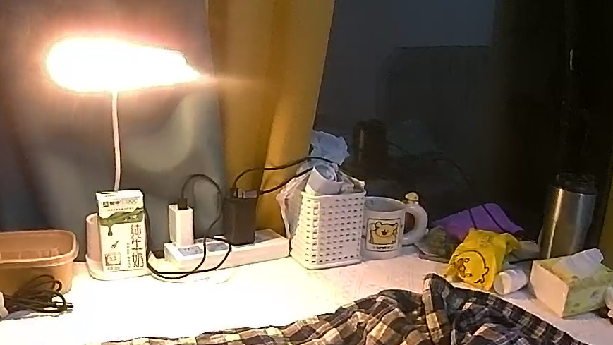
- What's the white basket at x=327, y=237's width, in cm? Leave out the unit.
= 11
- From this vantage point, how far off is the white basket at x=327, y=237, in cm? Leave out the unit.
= 63
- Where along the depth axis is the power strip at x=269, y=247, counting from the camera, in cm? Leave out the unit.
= 67
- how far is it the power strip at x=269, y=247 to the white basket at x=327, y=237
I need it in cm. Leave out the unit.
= 9
